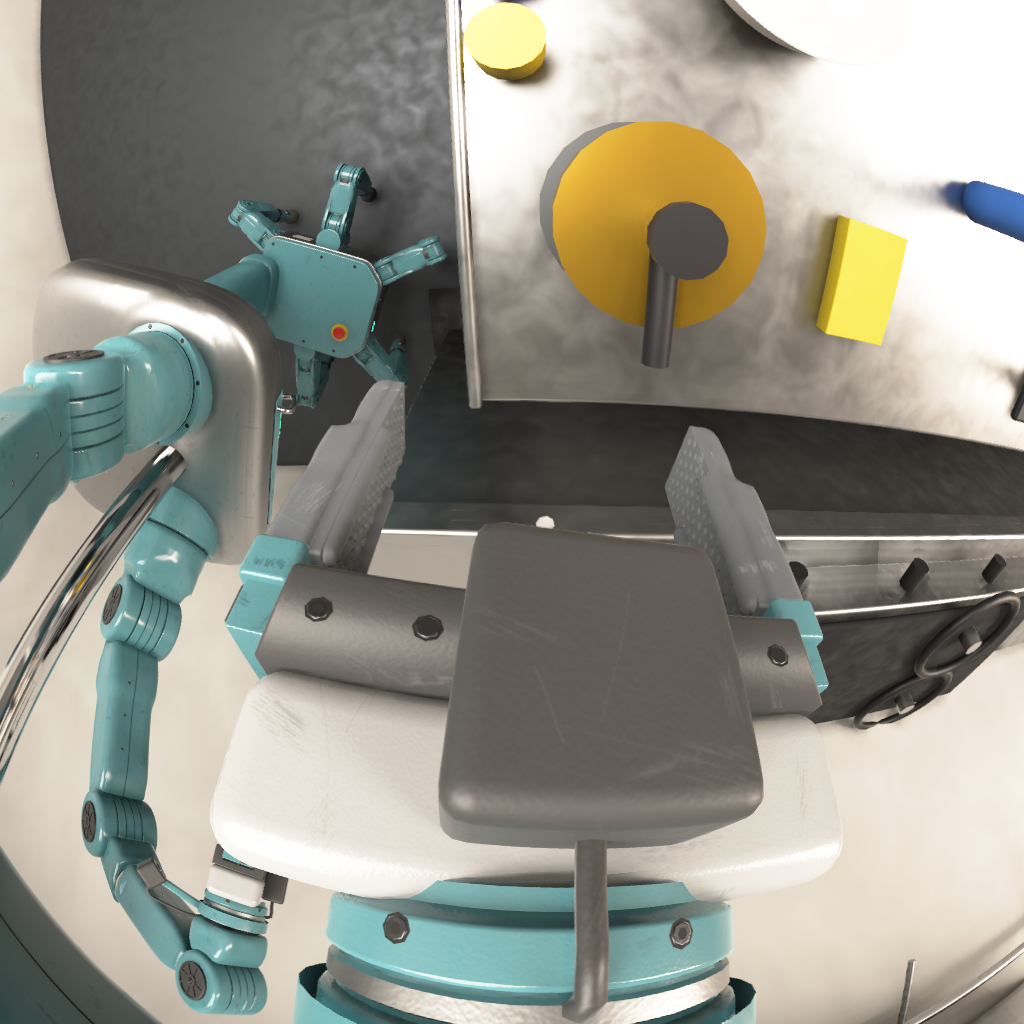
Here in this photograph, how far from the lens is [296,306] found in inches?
40.67

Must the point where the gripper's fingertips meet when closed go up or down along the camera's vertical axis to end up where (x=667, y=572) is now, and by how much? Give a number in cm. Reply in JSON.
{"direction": "down", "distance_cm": 3.3}

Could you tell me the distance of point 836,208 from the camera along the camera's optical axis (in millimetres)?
344

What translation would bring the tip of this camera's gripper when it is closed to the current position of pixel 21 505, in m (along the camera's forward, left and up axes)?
(0.012, 0.303, -0.022)

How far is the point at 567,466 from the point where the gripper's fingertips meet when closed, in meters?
0.639

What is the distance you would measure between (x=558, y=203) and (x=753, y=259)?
6.27 inches

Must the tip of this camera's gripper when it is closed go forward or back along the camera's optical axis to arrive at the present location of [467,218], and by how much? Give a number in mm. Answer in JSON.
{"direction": "forward", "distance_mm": 240}

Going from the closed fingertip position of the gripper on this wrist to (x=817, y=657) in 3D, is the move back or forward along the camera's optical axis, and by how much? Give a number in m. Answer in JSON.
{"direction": "back", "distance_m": 0.072}

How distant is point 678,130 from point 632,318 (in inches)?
6.22

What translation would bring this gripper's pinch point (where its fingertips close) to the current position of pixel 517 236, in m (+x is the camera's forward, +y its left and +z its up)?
(0.260, 0.005, 0.252)

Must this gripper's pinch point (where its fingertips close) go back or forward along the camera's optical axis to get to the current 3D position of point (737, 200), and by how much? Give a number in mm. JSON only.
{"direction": "forward", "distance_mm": 112}

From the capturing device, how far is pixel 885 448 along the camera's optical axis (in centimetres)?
83.8

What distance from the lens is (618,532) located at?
0.637 meters

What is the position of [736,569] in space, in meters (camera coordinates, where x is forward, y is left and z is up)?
(0.103, -0.054, -0.014)

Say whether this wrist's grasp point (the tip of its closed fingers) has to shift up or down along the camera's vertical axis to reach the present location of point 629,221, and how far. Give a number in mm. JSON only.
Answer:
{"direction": "up", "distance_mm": 189}

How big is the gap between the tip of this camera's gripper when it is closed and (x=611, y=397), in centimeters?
40.9

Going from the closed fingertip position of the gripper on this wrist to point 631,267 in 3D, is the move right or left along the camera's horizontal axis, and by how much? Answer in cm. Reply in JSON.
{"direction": "right", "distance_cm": 8.0}

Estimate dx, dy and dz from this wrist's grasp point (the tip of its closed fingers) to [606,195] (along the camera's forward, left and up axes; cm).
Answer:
(12.4, -5.7, 20.3)

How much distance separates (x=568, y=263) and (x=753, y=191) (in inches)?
6.28

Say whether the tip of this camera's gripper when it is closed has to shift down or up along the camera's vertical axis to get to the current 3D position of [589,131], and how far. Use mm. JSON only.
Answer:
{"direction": "up", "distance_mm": 322}
